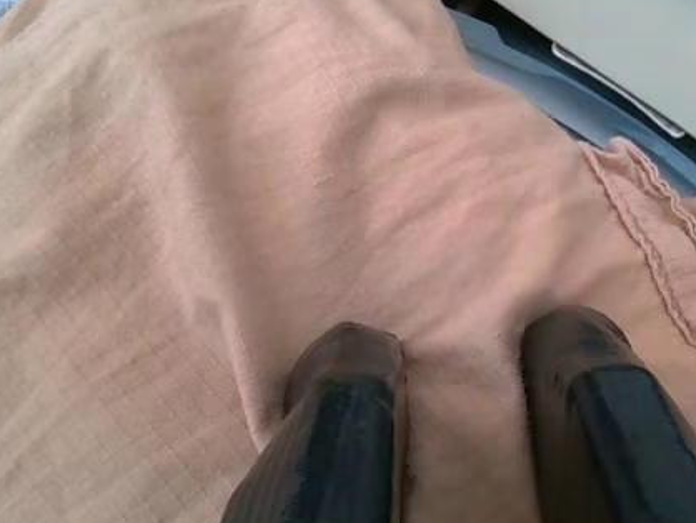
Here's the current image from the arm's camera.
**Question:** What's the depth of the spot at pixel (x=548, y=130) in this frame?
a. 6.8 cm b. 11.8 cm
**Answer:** b.

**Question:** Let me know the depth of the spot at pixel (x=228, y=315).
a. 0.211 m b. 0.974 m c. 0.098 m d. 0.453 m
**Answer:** c.

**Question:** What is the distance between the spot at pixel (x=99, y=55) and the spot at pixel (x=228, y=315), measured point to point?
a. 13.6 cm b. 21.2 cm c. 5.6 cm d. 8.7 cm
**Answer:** c.

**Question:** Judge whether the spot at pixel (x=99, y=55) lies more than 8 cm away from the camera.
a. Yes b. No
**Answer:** a.

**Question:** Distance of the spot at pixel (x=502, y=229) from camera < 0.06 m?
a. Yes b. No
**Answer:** b.

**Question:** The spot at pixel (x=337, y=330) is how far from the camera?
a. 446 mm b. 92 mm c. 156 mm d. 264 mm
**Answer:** b.

